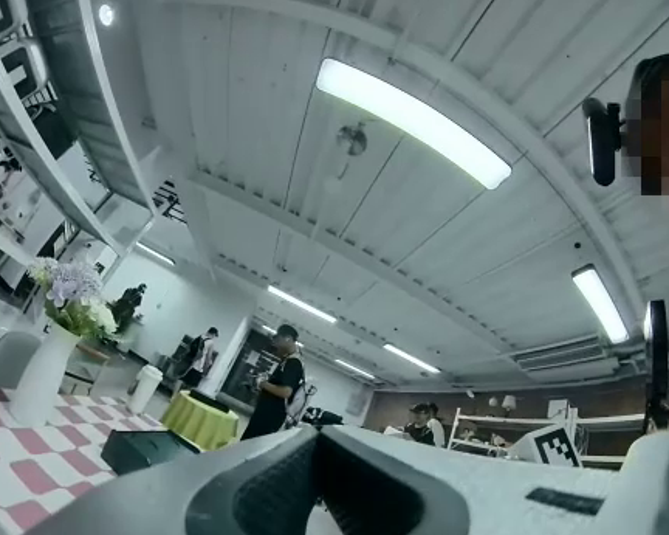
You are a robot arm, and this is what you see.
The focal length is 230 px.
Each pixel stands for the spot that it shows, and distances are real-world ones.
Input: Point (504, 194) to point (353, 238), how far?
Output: 1.56 m
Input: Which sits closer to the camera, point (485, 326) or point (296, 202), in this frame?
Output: point (296, 202)
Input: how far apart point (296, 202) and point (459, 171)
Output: 1.64 m
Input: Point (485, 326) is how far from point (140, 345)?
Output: 6.22 m
